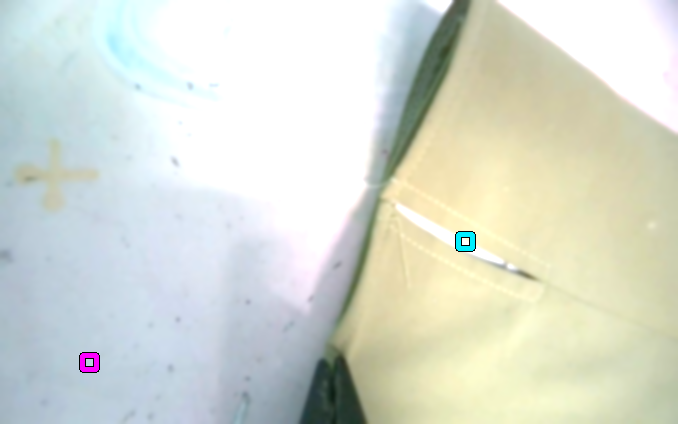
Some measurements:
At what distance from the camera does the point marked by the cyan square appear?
4.1 inches
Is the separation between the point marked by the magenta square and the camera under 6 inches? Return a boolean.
True
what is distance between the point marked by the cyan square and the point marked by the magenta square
5.9 inches
